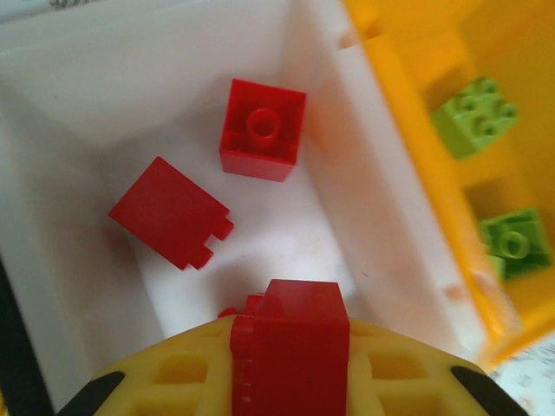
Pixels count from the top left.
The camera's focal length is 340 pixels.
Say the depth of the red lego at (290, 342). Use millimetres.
63 mm.
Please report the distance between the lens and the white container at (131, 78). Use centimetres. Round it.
12 cm.
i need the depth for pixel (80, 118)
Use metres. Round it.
0.14 m.
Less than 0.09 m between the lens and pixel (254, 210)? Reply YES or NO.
NO.
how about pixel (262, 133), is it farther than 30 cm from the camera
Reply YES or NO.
NO.
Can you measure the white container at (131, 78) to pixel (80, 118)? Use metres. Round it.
0.03 m.
